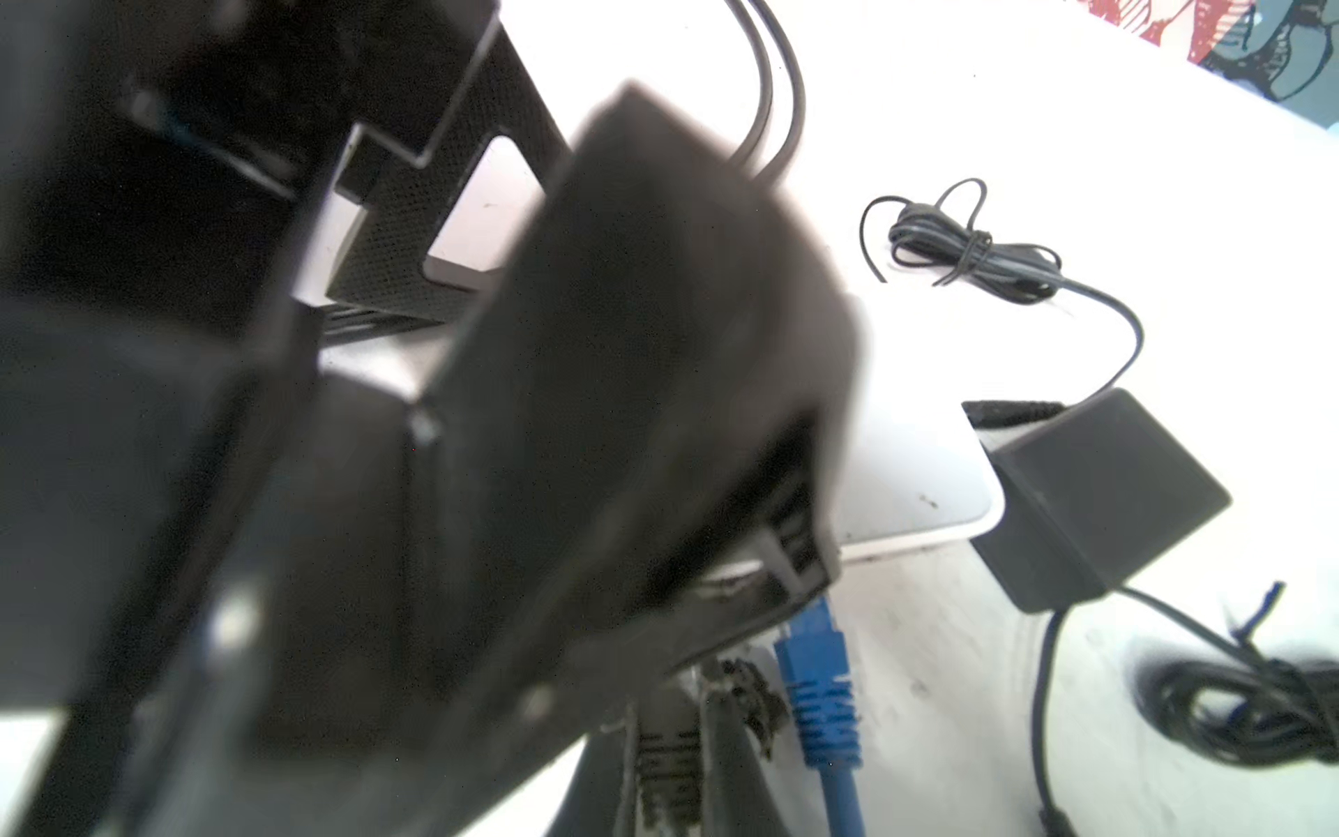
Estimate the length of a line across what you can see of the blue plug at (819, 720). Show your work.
True size ≈ 1.2 cm
Opposite edges: (796, 725), (857, 714)
Apparent size = sqrt((857 - 796)^2 + (725 - 714)^2) = 62 px
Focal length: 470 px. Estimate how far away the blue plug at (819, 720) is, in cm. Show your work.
Distance = focal length * true size / apparent size = 470 * 1.2 / 62 = 9.1 cm
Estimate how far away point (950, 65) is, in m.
0.26
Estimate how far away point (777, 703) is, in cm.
10.0
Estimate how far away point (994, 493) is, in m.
0.11
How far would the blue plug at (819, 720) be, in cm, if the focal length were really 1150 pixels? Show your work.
Distance = focal length * true size / apparent size = 1150 * 1.2 / 62 = 22.3 cm
